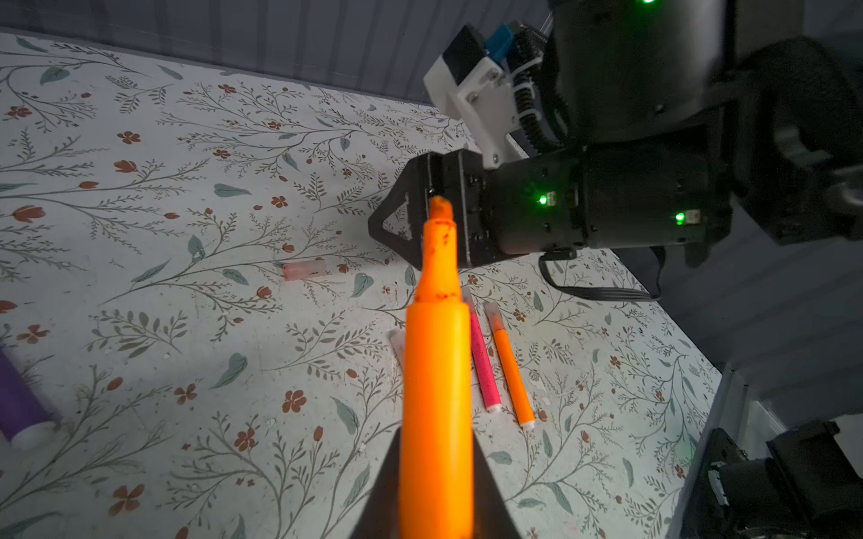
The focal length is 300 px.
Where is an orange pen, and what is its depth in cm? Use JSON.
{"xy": [436, 466], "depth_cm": 6.1}
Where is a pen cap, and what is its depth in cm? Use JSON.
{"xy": [492, 311], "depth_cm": 36.9}
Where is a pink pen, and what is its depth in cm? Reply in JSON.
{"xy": [481, 375], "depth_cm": 30.8}
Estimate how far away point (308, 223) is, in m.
0.331
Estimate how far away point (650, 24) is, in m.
0.103
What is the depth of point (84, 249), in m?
0.225
